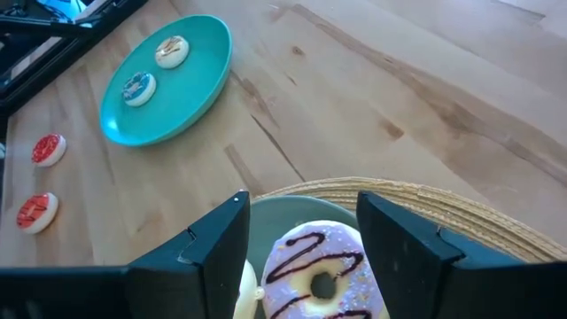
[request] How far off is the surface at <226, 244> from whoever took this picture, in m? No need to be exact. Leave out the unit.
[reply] 0.07
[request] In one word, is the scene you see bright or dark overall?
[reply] Bright
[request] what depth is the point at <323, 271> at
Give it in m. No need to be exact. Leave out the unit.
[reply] 0.18
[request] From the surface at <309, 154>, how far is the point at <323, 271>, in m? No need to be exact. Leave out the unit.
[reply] 0.10
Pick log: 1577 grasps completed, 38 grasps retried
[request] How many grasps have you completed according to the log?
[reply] I have completed 1577 grasps.
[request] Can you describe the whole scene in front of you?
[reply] My dark gripper fingers are over a grayish-green dish holding a ring donut with pale purple icing and dark drizzle, next to a partly hidden white object. The dish sits on a round woven mat on a wooden table. Farther away are a teal plate with two small round decorated pieces and two red-and-white round pieces lying on the table.
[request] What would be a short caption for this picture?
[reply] Gripper above a frosted donut
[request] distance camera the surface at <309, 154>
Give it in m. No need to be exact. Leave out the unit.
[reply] 0.25
